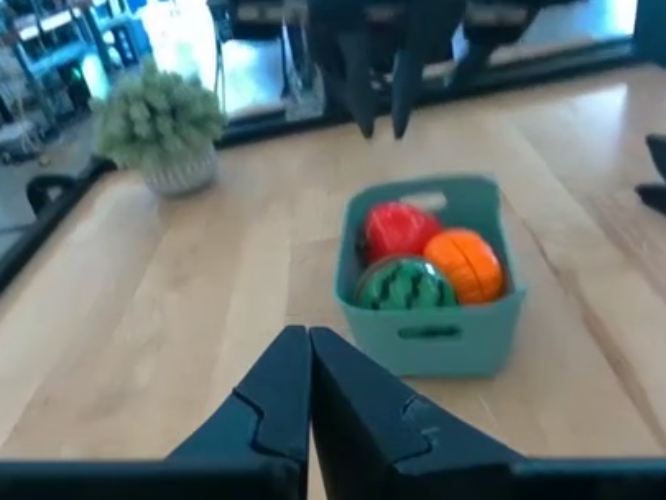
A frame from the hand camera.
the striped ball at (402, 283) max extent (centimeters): 5.1
